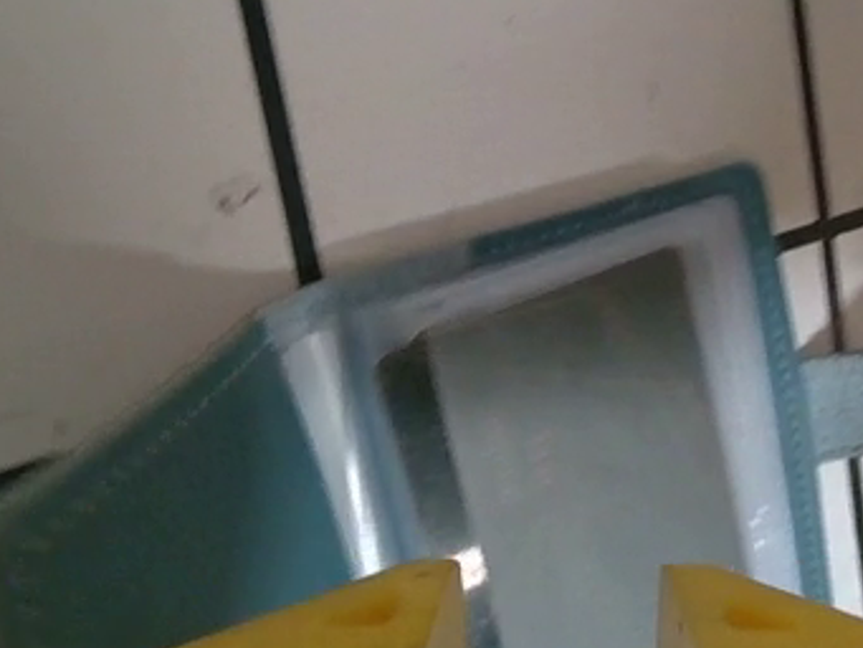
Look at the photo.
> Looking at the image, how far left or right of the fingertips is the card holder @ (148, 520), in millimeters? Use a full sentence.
The off-center distance of the card holder @ (148, 520) from the gripper centerline is 54mm left.
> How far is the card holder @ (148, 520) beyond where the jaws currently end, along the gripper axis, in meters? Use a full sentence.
Along the gripper's pointing direction, the card holder @ (148, 520) lies ahead of the fingertips by 0.032m.
